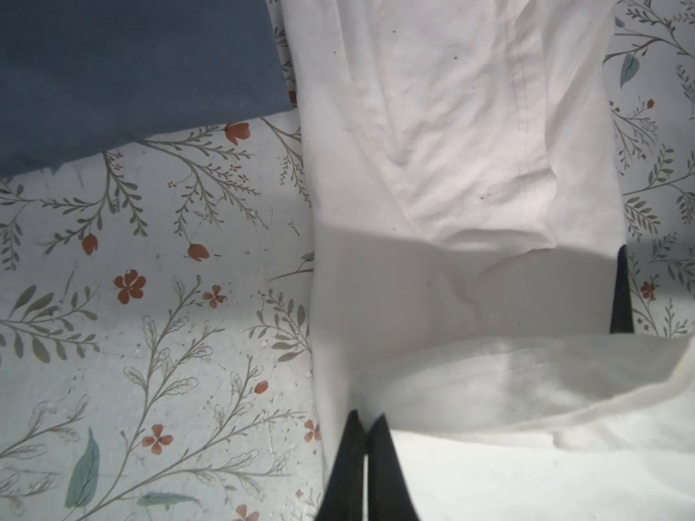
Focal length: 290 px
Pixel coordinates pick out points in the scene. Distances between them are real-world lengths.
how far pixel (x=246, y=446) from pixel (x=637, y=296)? 0.280 metres.
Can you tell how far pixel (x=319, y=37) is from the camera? 0.179 metres.
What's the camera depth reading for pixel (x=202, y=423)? 0.167 metres.
